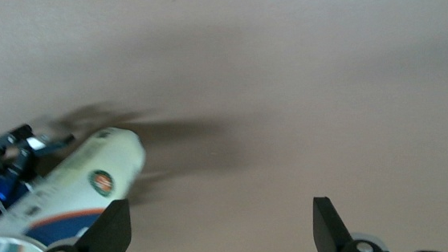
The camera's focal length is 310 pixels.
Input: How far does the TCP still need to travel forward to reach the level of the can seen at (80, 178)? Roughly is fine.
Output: 12 cm
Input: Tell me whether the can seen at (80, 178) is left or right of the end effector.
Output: left
